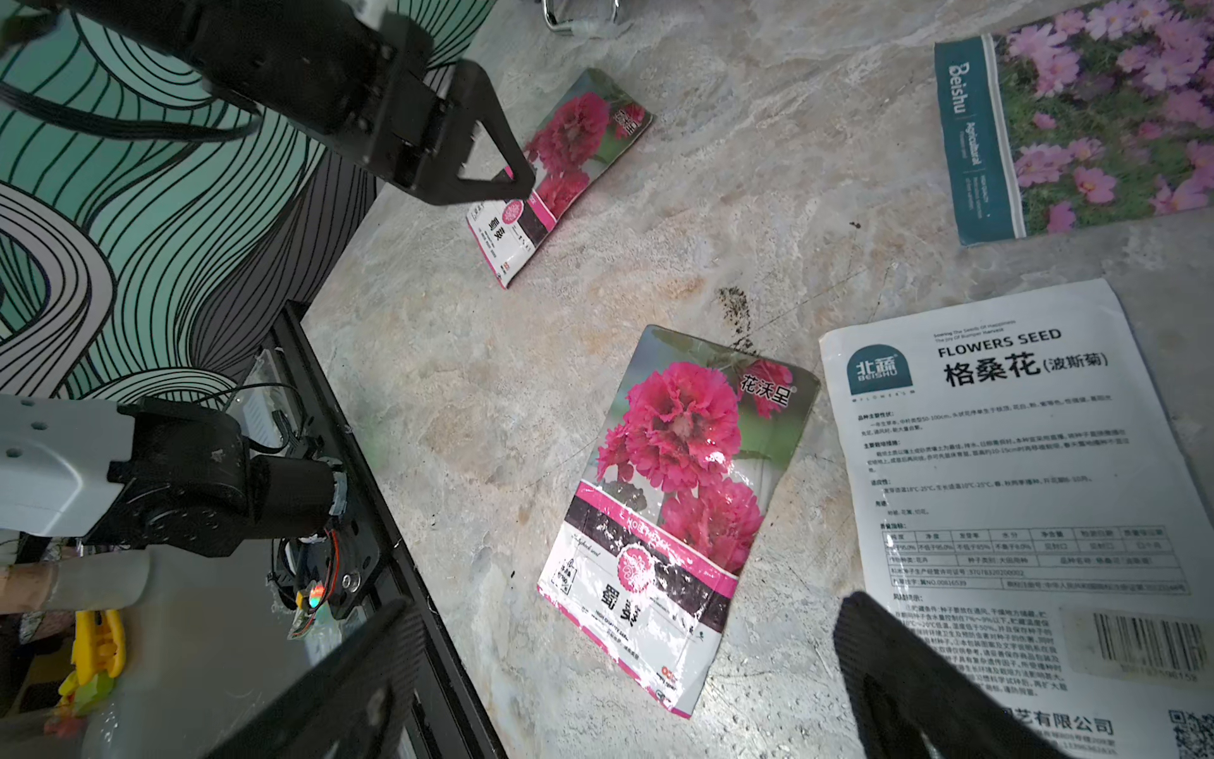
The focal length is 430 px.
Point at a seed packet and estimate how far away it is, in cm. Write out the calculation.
Location: (710, 409)
Edge pixels: (581, 479), (753, 547)
Size in pixels = √((753 − 581)² + (547 − 479)²) = 185 px
Actual size ≈ 11.0 cm
Depth = focal length × actual size ÷ size in pixels = 430 × 11.0 ÷ 185 = 25.6 cm
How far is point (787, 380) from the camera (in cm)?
23.0
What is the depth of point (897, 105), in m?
0.244
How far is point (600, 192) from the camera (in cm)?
33.8
